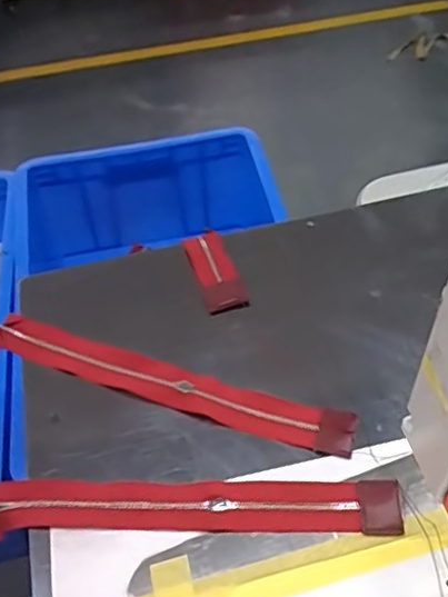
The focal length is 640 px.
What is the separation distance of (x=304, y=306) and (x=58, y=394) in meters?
0.208

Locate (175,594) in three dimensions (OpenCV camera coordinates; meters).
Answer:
(-0.030, 0.181, 0.397)

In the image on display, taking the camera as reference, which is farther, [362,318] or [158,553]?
[362,318]

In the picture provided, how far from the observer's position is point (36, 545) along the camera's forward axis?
428 millimetres

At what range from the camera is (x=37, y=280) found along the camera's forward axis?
571mm

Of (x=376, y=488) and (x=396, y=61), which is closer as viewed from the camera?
(x=376, y=488)

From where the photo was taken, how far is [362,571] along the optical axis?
0.398m

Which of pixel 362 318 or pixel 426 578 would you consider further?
pixel 362 318

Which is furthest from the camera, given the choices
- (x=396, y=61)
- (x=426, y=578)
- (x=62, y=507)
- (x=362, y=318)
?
(x=396, y=61)

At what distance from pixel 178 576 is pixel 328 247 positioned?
29.6 cm

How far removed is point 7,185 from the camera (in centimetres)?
95.7

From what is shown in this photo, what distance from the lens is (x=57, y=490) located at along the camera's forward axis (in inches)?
17.38

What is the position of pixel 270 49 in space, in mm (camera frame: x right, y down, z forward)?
(170, -912, 2338)

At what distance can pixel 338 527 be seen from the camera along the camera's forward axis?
416 millimetres

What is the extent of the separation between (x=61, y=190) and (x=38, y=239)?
0.338 ft

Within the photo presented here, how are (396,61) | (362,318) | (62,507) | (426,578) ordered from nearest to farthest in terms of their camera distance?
(426,578)
(62,507)
(362,318)
(396,61)

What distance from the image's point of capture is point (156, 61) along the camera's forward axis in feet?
8.020

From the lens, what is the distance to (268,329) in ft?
1.712

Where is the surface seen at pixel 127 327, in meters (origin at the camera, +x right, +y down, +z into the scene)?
(-0.082, 0.024, 0.546)

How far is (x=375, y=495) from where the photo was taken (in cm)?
42.7

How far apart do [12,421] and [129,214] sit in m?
0.440

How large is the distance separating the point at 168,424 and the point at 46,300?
6.93 inches

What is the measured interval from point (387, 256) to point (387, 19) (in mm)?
2165
